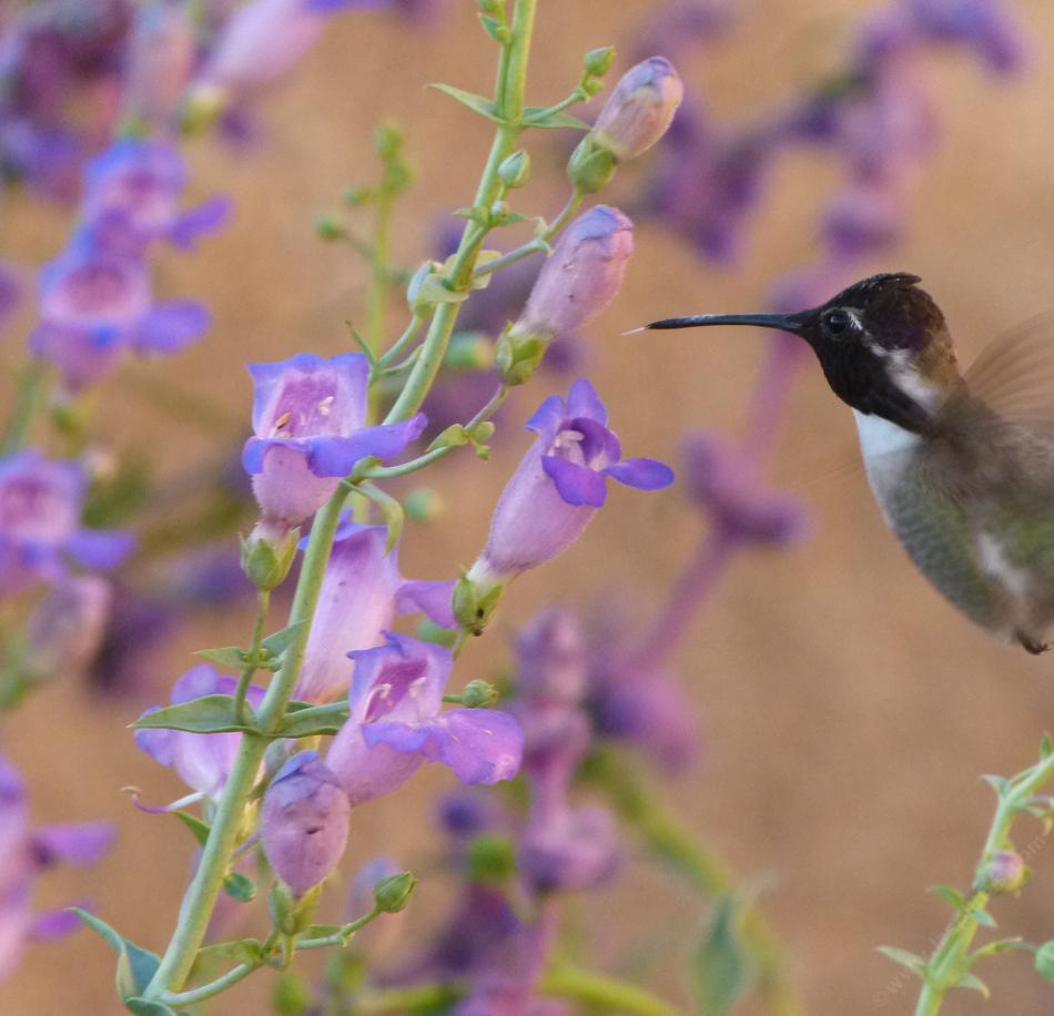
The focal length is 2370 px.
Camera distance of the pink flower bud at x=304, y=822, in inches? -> Close to 10.1 in.
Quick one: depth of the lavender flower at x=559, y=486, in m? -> It's about 0.271 m away.
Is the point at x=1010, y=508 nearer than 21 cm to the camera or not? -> no
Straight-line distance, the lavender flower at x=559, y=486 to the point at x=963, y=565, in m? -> 0.098 m or so.
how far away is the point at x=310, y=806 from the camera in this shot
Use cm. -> Around 25.7 cm.
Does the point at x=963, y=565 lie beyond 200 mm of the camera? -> yes
